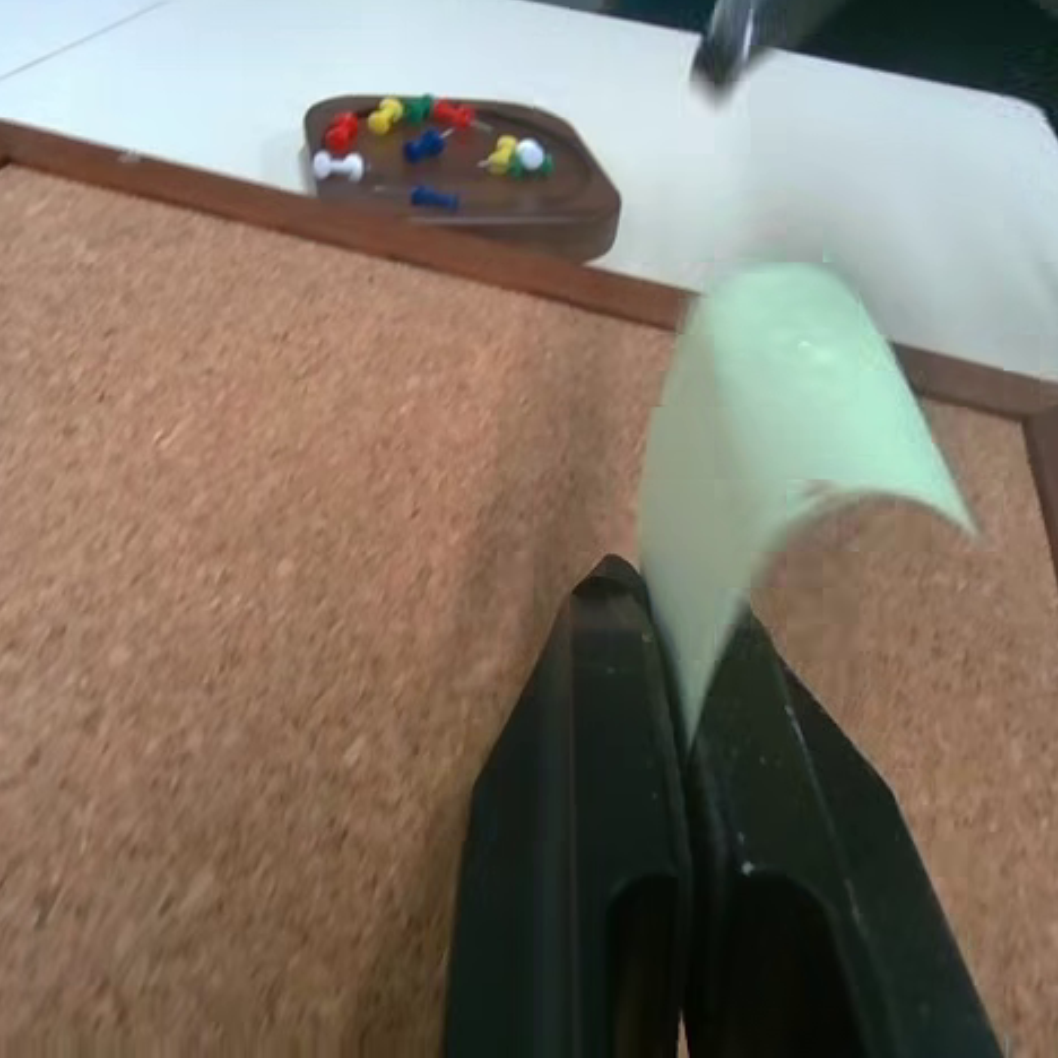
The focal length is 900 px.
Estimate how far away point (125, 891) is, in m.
0.103
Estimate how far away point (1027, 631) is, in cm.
15.7
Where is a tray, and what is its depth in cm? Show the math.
Location: (559, 211)
Endpoints: (303, 127), (620, 199)
Apparent size = √((620 − 303)² + (199 − 127)²) = 325 px
Real size ≈ 9.8 cm
Depth = focal length × real size ÷ apparent size = 900 × 9.8 ÷ 325 = 27.1 cm
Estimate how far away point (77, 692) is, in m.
0.120
